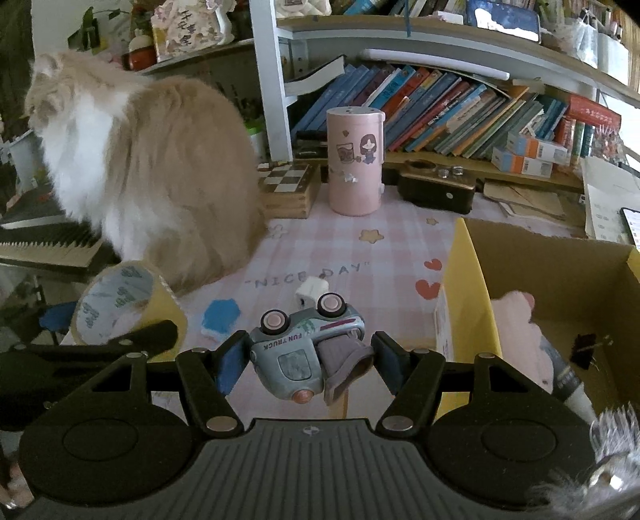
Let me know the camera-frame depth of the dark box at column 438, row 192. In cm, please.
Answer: Estimated at 44.5 cm.
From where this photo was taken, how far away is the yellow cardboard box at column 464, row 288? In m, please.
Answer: 0.195 m, roughly.
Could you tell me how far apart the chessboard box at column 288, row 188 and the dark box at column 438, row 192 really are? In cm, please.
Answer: Looks like 24.3 cm.
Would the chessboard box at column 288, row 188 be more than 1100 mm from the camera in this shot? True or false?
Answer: False.
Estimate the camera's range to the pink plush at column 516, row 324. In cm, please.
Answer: I'd say 18.4 cm.
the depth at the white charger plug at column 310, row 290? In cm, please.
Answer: Estimated at 30.4 cm.
